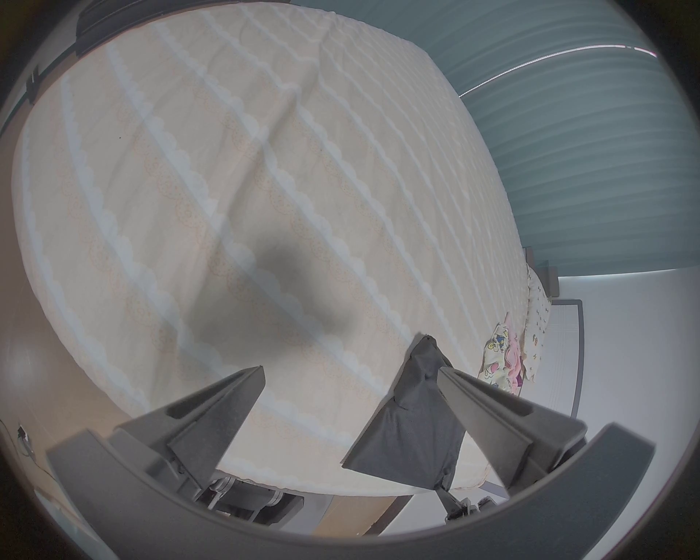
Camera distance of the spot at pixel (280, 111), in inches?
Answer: 6.1 in from the camera.
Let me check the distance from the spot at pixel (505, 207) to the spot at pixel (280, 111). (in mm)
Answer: Close to 1093 mm.
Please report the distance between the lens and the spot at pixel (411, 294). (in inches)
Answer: It's 10.0 in away.
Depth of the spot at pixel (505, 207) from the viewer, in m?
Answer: Somewhere near 0.767 m.
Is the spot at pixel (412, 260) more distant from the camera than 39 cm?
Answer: no
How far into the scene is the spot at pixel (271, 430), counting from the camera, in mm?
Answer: It's roughly 138 mm from the lens.
